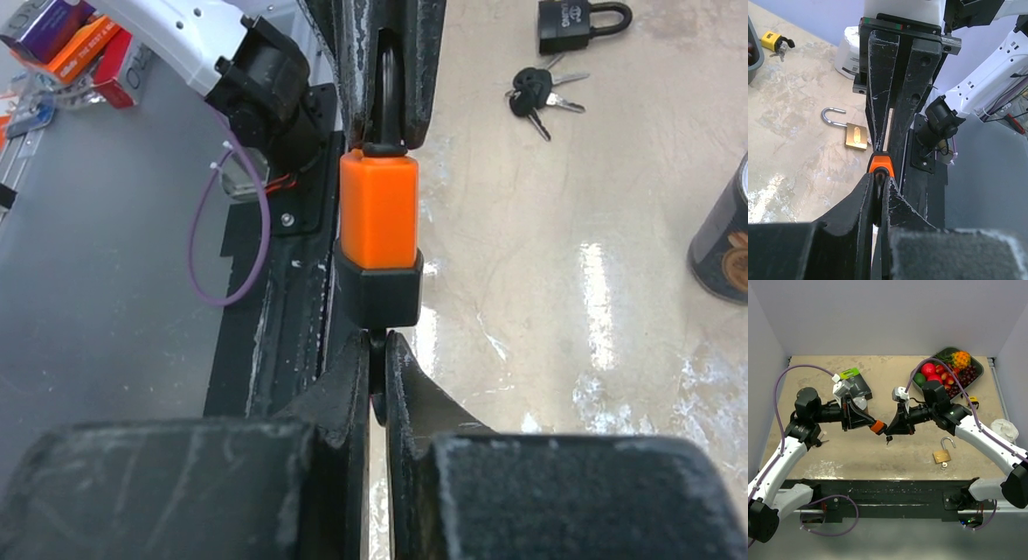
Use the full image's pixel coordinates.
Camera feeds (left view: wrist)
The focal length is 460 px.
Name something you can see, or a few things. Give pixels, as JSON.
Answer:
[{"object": "black-headed key", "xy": [376, 396]}]

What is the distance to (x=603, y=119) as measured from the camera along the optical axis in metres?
0.424

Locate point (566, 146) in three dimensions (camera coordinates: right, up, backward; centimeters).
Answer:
(17.0, 13.1, -42.6)

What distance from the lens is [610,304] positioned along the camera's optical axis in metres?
0.361

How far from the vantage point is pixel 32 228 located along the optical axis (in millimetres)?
612

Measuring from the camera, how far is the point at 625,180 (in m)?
0.396

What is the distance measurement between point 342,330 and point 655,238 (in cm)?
27.6

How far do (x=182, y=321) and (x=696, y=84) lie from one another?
54.1cm

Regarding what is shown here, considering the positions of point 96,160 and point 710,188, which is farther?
point 96,160

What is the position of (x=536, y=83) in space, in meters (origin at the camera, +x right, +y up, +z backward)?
(0.150, 0.199, -0.444)

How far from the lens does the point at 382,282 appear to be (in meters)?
0.113

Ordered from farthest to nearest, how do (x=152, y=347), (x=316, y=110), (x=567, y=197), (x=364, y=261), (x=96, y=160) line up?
(x=96, y=160) > (x=316, y=110) > (x=152, y=347) > (x=567, y=197) > (x=364, y=261)

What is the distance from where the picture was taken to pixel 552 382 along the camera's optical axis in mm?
352

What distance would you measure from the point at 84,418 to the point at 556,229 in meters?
0.498

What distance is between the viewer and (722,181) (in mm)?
370

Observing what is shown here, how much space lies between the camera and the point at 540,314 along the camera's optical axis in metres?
0.375

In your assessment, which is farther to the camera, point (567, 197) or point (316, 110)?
point (316, 110)

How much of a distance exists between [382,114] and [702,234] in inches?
12.52
